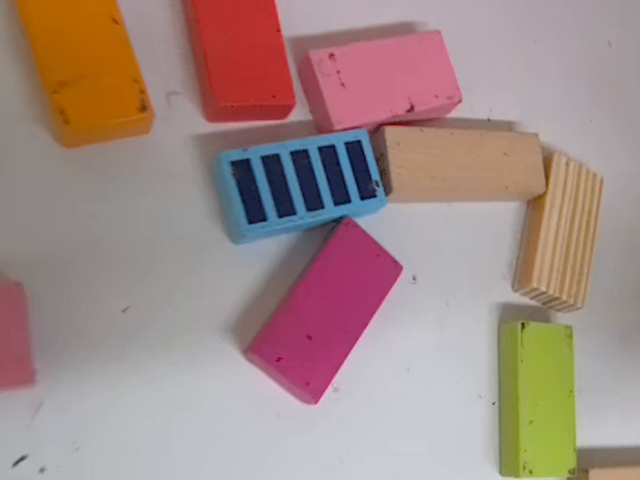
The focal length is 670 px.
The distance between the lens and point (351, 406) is 24.4 centimeters.
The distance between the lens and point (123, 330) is 22.6 centimeters.
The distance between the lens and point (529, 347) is 26.0 centimeters.
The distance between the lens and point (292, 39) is 27.1 centimeters.
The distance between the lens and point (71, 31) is 23.1 centimeters.
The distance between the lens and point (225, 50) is 24.6 centimeters.
